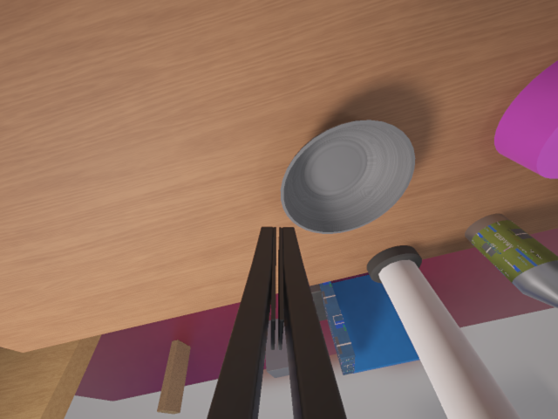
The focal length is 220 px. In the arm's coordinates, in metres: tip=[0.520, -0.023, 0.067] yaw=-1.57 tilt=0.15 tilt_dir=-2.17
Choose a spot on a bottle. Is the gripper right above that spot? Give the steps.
Bottle: at (517, 257)
Where the gripper would land: (258, 119)
Gap right in the image ≈ 0.341 m
Gap up in the image ≈ -0.163 m
Image right, in the arm's axes = (cos(yaw), sin(yaw)) = (cos(-1.57), sin(-1.57)) = (0.001, -1.000)
Image up, in the arm's axes = (-sin(yaw), cos(yaw)) = (1.000, 0.001)
Move = gap right · image right + gap up · image up = 0.341 · (0.001, -1.000) + (-0.163) · (1.000, 0.001) = (-0.163, -0.341) m
Target = tip + move = (0.520, -0.023) + (-0.163, -0.341) = (0.357, -0.364) m
Distance to move = √((-0.163)² + (-0.341)²) = 0.378 m
Lined up (within 0.02 m)? 0.378 ≥ 0.02, so no
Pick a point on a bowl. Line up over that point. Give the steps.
Bowl: at (347, 176)
Where the gripper would land: (258, 119)
Gap right in the image ≈ 0.100 m
Gap up in the image ≈ -0.064 m
Image right, in the arm's axes = (cos(yaw), sin(yaw)) = (cos(-1.57), sin(-1.57)) = (0.001, -1.000)
Image up, in the arm's axes = (-sin(yaw), cos(yaw)) = (1.000, 0.001)
Move = gap right · image right + gap up · image up = 0.100 · (0.001, -1.000) + (-0.064) · (1.000, 0.001) = (-0.064, -0.100) m
Target = tip + move = (0.520, -0.023) + (-0.064, -0.100) = (0.456, -0.123) m
Distance to move = √((-0.064)² + (-0.100)²) = 0.119 m
Lined up to begin with (within 0.02 m)? 0.119 ≥ 0.02, so no
